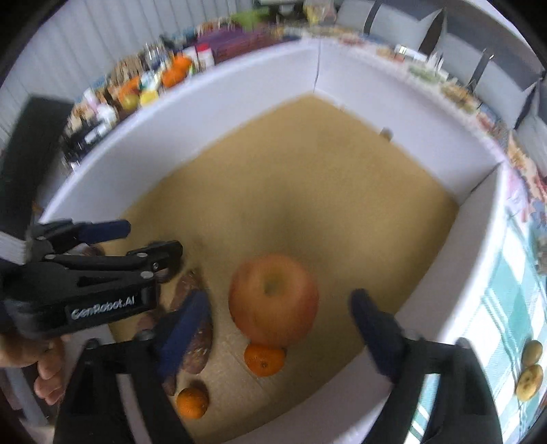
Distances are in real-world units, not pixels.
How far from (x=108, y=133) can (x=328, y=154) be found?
1.733 feet

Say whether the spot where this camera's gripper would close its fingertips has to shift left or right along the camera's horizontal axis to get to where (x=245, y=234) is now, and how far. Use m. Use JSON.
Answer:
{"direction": "left", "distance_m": 0.031}

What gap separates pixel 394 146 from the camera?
23.5cm

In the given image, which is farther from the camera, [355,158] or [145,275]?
[355,158]

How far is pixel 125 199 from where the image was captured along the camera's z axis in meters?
0.212

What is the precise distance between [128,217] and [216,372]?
21.4 centimetres

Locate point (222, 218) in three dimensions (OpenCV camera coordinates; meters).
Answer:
(-0.056, -0.017, 0.212)

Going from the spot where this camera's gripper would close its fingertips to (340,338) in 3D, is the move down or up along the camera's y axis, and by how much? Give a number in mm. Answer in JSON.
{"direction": "down", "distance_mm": 55}

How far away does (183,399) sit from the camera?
13.0 cm

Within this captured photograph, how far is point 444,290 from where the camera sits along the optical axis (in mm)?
113

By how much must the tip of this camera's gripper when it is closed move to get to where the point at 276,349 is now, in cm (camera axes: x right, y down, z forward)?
(-0.1, 5.5, 2.0)

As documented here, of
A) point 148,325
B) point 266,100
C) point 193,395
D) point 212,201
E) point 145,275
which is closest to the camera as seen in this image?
point 145,275

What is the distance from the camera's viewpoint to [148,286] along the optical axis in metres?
0.114

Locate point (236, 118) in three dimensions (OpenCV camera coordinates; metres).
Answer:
(-0.054, -0.154, 0.244)

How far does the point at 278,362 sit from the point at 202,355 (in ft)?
0.215

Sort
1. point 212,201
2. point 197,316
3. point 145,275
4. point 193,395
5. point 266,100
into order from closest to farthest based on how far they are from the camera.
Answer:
point 197,316 → point 145,275 → point 193,395 → point 212,201 → point 266,100

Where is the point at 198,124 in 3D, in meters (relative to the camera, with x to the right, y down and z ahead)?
(-0.093, -0.132, 0.213)

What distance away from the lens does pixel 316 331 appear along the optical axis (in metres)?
0.166

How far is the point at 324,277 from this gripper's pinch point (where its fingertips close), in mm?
68

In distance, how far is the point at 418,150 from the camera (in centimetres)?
20.9

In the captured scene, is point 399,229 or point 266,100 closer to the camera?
point 399,229

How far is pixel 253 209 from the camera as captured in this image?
8.38 inches

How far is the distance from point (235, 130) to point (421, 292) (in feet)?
0.954

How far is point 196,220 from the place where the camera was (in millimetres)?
213

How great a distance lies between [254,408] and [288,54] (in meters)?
0.401

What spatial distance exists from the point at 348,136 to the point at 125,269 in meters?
0.278

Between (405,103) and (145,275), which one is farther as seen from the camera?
(405,103)
